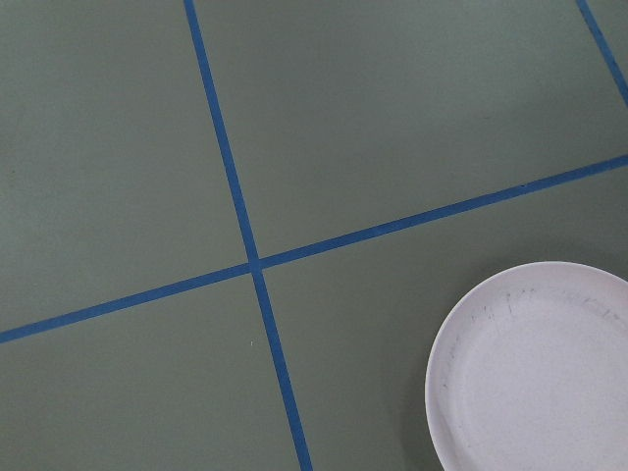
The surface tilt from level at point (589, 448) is 1 degree.
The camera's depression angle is 77 degrees.
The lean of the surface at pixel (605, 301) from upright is 62 degrees.
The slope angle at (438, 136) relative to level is 0 degrees.
